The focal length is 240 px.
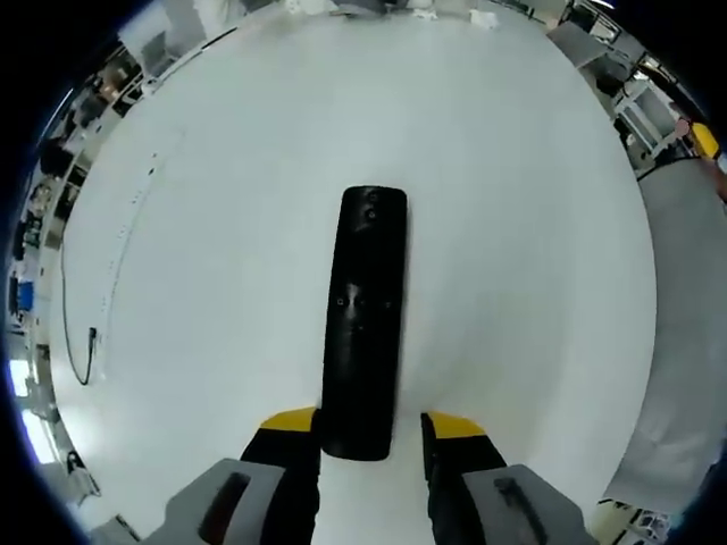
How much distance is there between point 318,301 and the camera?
13.1 centimetres

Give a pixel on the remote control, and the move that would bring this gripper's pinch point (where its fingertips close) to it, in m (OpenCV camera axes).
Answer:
(364, 324), offset (-0.003, -0.037, -0.017)

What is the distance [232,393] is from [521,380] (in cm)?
18.2

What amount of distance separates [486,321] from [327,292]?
0.302 feet

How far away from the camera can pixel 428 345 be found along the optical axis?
126 millimetres

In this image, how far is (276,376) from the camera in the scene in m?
0.125

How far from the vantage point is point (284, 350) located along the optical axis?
0.128 metres

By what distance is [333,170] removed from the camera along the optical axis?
0.143m

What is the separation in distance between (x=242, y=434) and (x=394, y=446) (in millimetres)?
99

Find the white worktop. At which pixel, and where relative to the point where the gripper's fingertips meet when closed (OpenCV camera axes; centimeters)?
(205, 227), offset (-12.5, -9.9, 1.6)

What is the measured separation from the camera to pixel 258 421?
121 mm

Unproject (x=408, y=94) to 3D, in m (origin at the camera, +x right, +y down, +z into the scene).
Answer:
(0.028, -0.173, 0.155)

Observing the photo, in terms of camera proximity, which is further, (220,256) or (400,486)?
(220,256)

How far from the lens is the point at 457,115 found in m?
0.150

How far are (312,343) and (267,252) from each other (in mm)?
62

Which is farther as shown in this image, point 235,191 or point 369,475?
point 235,191

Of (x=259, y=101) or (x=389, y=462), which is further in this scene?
(x=259, y=101)

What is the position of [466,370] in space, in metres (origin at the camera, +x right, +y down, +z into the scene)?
(0.051, 0.044, 0.124)

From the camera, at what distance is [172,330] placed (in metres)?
0.130
